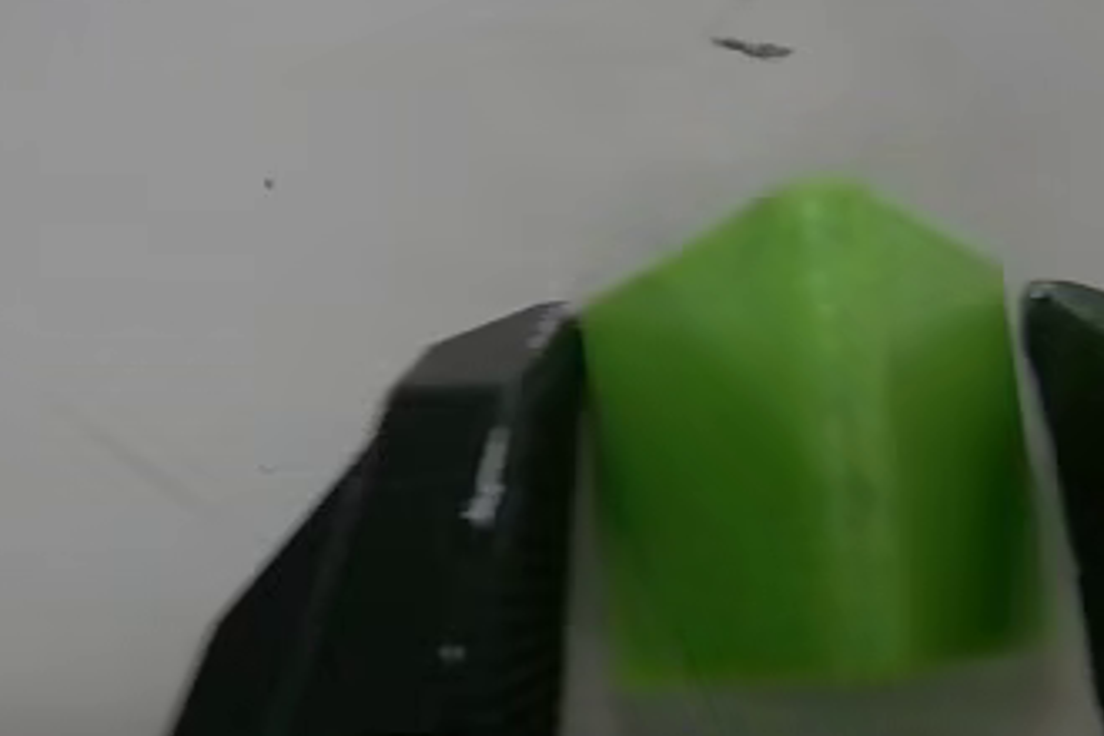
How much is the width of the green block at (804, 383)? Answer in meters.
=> 0.03 meters.
